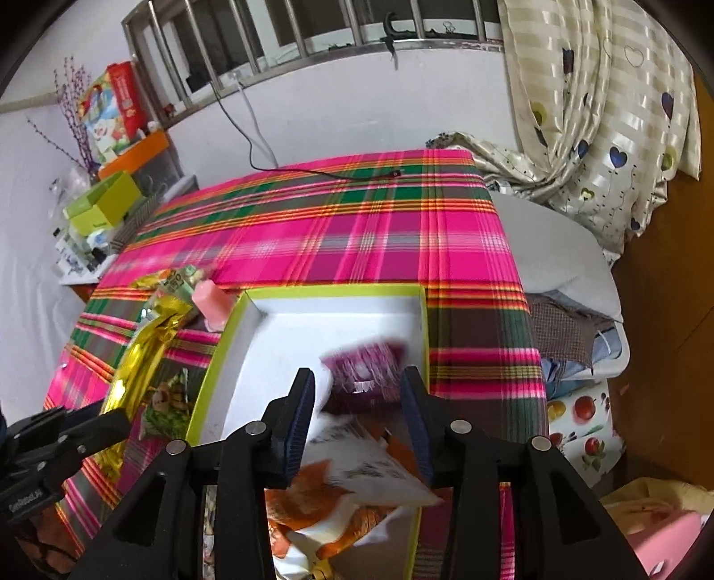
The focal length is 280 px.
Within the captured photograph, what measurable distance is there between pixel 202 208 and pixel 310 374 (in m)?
0.517

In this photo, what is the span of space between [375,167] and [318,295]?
0.974ft

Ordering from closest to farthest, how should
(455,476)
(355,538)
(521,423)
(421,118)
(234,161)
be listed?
(455,476) → (355,538) → (521,423) → (421,118) → (234,161)

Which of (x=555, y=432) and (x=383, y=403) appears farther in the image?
(x=555, y=432)

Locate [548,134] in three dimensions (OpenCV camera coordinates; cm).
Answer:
(40.1, -35.3, 38.3)

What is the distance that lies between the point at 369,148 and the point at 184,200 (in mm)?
491

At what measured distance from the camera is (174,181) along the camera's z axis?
28.95 inches

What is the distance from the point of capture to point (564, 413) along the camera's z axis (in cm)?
58.7

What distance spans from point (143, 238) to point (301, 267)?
0.490 m

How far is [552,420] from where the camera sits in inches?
23.36

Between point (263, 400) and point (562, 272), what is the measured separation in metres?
0.563

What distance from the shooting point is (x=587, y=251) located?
0.450 m

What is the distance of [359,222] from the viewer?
0.315 meters

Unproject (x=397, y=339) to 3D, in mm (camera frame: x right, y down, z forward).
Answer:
(31, 27, 203)

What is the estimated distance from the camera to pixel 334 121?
0.581 meters

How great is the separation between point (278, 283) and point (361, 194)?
0.178 metres

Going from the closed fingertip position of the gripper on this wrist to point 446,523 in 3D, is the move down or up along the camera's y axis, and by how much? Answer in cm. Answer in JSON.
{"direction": "down", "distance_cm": 9.3}

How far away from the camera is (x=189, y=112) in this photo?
0.588 meters

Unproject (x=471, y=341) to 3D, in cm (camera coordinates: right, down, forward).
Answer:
(8.6, 2.9, 19.1)

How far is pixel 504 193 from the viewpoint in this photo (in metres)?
0.540

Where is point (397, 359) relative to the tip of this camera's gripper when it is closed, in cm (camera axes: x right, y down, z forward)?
(2.9, 0.4, 6.3)

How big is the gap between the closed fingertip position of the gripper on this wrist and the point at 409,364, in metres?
0.070

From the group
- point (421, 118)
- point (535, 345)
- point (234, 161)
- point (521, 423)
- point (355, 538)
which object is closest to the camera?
point (355, 538)

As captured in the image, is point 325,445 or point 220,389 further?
point 220,389

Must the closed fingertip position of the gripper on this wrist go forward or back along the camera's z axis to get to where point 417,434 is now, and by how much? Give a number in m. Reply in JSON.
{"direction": "back", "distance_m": 0.048}

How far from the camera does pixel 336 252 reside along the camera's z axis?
0.941ft
